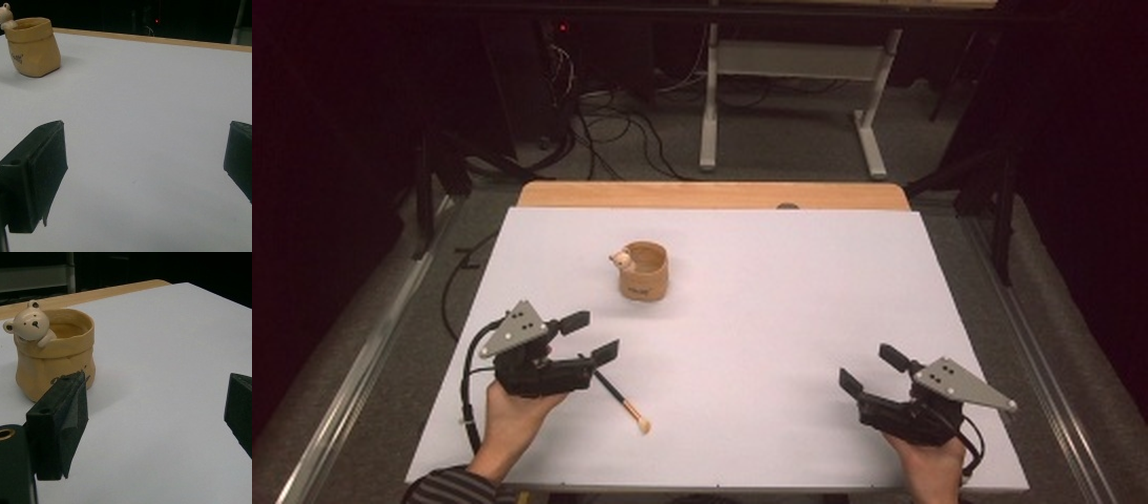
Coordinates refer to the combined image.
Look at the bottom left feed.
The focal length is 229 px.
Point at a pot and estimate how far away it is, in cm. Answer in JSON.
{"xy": [55, 355], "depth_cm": 21.0}
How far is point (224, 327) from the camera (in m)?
0.461
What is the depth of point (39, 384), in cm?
22.5
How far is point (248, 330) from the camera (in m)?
0.463
